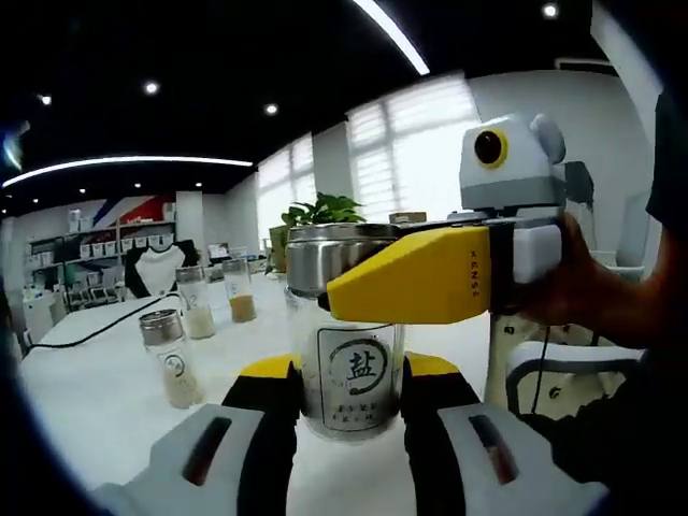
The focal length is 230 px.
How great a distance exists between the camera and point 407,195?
7.856 feet

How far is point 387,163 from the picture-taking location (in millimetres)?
2480

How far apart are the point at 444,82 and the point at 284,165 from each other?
9.273 feet

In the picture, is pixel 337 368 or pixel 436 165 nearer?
pixel 337 368

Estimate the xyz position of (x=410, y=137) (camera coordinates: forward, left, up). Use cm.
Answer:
(226.8, -67.3, 135.3)

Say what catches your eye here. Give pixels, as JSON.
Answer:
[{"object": "white desk", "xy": [97, 403]}]

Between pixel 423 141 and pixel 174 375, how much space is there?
2651mm

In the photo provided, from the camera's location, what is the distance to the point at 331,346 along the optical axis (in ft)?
0.222

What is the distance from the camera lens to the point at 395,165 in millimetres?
2431

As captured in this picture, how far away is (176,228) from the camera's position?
381.3 centimetres

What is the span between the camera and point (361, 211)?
9.067ft

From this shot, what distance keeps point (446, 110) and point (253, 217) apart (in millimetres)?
3899

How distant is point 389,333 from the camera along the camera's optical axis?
72 millimetres

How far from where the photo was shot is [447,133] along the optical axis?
2.016m

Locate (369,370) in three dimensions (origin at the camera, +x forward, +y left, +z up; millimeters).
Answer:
(69, -6, -39)

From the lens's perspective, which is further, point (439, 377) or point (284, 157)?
point (284, 157)

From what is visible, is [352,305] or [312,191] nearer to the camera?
[352,305]

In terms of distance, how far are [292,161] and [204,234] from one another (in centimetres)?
283.2
